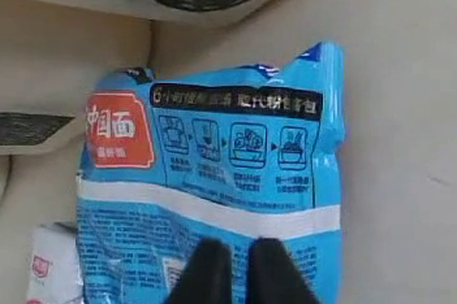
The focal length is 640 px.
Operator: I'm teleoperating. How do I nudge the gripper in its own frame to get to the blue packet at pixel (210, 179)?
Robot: 0.4 inches left, 1.9 inches down, 5.5 inches forward
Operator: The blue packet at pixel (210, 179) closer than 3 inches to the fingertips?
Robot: nope
